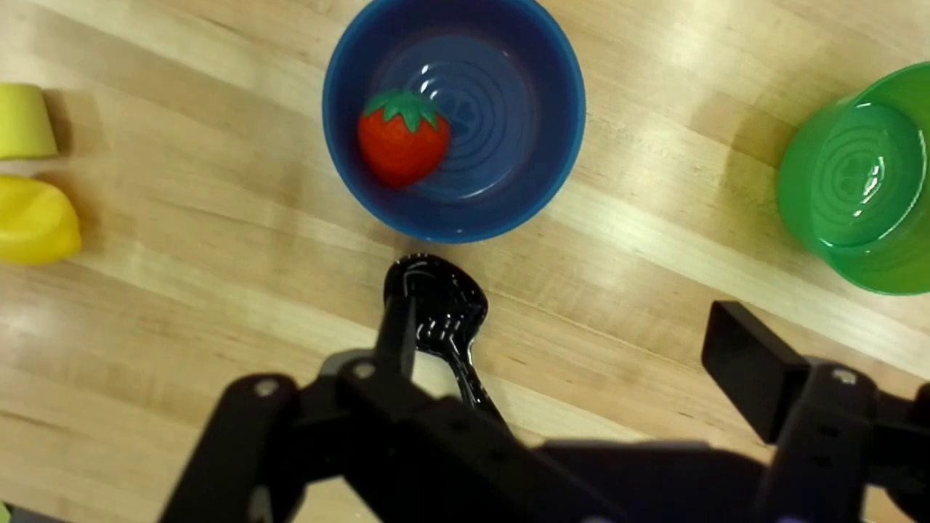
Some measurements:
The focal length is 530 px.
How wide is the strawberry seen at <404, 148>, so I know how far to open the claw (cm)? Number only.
4.4
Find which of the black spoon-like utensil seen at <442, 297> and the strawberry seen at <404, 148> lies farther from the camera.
black spoon-like utensil
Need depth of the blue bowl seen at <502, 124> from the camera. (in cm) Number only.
28.6
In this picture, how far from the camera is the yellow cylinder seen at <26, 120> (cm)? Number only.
27.7
